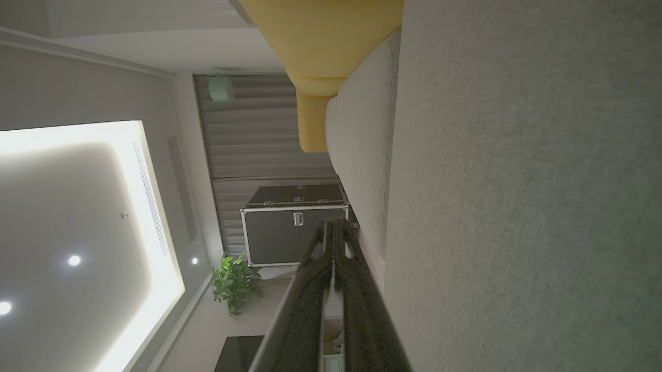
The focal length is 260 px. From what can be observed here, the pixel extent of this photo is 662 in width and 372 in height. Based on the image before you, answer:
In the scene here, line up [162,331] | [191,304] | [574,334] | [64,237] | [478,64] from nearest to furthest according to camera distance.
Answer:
1. [574,334]
2. [478,64]
3. [64,237]
4. [162,331]
5. [191,304]

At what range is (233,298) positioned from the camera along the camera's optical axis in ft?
10.928

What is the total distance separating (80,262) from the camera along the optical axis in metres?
1.936

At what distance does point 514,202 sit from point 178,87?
4090 mm

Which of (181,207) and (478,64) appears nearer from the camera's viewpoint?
(478,64)

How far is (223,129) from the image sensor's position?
3527 millimetres

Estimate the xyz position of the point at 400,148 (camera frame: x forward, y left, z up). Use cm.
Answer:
(34.0, -9.1, 7.7)

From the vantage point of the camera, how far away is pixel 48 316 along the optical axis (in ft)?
5.161

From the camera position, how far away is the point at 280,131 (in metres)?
3.542

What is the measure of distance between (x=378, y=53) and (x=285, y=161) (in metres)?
3.213

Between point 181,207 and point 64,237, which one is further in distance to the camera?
point 181,207

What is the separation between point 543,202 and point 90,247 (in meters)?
2.851

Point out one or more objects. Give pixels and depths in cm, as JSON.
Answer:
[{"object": "gray curtain", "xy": [258, 139], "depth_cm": 357.5}, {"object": "green potted plant", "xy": [232, 281], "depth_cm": 331.8}, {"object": "dark case", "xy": [295, 233], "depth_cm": 285.9}]

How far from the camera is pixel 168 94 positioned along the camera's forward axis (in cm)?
317.5

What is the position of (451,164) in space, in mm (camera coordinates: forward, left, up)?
(207, -97, 34)

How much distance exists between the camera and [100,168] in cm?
215.1

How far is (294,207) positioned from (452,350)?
2.609 meters

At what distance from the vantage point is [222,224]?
13.076ft
